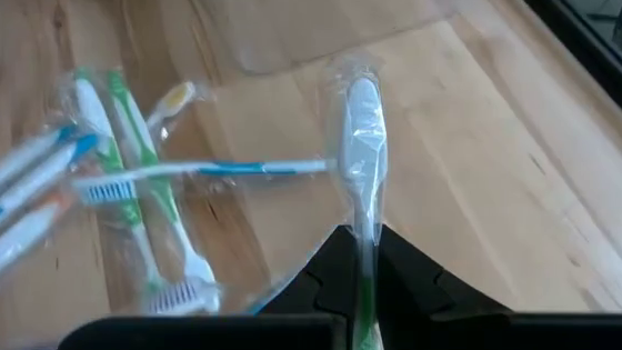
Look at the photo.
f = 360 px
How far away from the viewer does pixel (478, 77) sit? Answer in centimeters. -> 29.7 centimeters.
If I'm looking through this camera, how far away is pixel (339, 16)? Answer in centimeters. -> 32.0 centimeters.
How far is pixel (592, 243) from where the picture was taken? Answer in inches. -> 9.2 inches.
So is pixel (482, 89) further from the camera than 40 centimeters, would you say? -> No.
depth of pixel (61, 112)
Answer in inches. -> 10.0 inches.
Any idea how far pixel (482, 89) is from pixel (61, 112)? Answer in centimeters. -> 31.7 centimeters.
